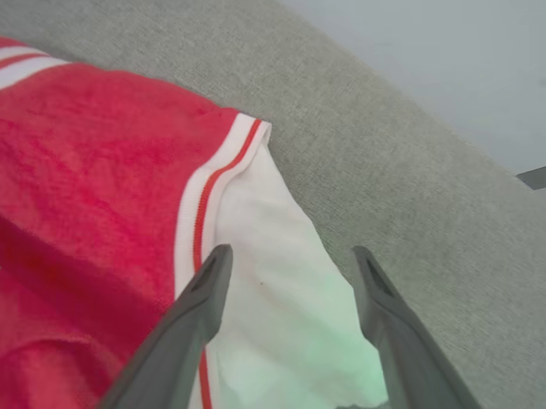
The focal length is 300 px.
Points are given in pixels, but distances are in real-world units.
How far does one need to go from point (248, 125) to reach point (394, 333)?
12.8cm

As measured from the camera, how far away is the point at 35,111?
0.452ft

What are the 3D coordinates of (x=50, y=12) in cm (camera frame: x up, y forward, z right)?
(10.7, 16.4, -12.4)

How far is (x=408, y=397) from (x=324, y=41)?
0.211 meters

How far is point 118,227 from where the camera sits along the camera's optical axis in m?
0.132

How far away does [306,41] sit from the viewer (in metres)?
0.199

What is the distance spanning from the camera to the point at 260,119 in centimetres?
17.8

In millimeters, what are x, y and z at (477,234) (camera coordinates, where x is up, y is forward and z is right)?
(-21, 199, 141)

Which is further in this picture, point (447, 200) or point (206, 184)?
point (447, 200)

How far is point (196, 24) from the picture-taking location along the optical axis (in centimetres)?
18.2

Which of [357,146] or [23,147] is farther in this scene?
[357,146]

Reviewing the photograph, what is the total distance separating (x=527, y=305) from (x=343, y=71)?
8.27 inches

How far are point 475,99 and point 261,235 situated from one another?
0.314m

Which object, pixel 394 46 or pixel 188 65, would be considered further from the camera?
pixel 394 46

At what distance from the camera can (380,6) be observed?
278 millimetres

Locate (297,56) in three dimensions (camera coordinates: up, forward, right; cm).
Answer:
(9.7, 19.4, 1.6)

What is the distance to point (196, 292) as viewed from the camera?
0.270 ft

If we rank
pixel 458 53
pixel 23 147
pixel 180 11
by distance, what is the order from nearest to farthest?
pixel 23 147, pixel 180 11, pixel 458 53

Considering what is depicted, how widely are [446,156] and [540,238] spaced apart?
0.099m

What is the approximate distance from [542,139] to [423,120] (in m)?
0.222

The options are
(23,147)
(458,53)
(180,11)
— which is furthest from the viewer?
(458,53)

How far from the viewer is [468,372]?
180 millimetres

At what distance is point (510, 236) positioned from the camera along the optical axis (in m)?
0.206
